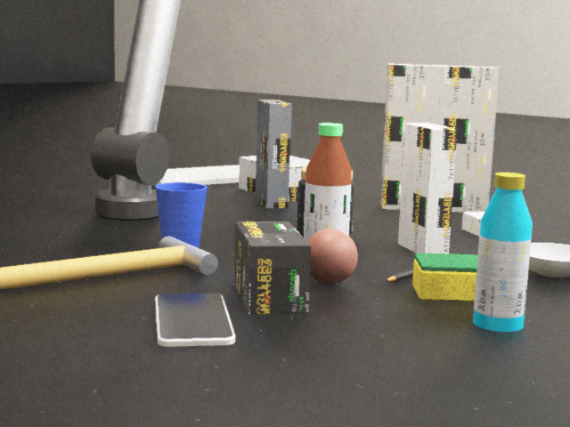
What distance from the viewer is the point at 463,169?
1546 mm

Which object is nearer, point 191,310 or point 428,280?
point 191,310

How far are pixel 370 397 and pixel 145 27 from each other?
2.834ft

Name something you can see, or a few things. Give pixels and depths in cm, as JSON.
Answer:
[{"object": "sponge", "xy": [445, 277], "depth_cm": 101.8}, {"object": "box", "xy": [448, 107], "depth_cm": 152.6}]

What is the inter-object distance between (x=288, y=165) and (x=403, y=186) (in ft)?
1.00

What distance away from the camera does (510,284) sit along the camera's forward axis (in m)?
0.91

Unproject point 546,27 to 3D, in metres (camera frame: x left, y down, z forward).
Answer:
(-1.081, -0.772, 3.671)

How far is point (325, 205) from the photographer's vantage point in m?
1.12

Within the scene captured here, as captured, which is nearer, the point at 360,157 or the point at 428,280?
the point at 428,280

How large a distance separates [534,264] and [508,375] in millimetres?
360

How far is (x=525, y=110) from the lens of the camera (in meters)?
3.77

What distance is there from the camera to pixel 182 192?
3.884ft

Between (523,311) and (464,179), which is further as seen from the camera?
(464,179)

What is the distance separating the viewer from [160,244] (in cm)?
117.8

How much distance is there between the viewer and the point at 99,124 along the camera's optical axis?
2817 millimetres

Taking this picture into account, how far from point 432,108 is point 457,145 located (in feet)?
0.25

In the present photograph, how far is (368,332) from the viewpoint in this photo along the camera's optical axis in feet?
2.98

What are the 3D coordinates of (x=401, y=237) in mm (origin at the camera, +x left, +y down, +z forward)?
(-169, 34, 1291)
